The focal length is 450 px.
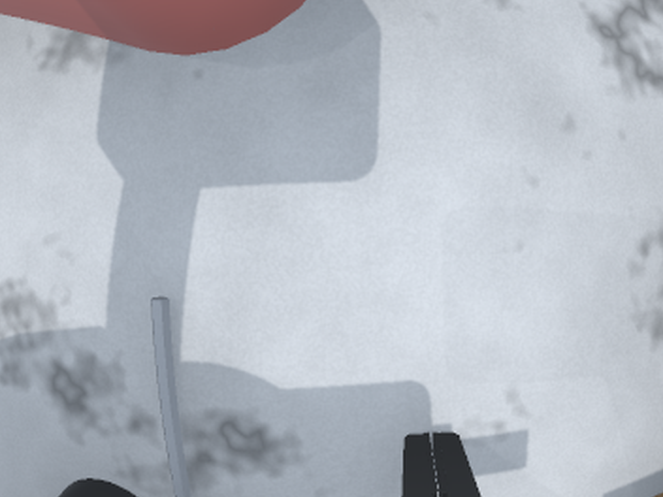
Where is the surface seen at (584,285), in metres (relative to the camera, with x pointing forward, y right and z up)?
(0.090, 0.057, -0.008)

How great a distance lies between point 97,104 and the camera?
3.49 inches

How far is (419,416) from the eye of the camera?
0.092 metres

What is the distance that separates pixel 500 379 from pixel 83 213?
0.328 feet

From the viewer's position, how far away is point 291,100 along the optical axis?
0.088 meters

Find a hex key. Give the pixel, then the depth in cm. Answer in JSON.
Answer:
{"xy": [176, 437], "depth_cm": 8.9}

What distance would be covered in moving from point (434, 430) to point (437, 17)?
91 mm

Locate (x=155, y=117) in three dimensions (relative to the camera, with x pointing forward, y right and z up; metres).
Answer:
(0.089, -0.038, 0.028)

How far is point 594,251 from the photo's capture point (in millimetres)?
89

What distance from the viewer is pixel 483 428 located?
92mm

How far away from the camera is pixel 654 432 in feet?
0.300

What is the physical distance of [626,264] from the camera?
0.089 meters

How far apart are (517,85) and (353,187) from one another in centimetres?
4.3

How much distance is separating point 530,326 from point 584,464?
43mm

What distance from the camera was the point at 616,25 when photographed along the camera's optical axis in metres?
0.086
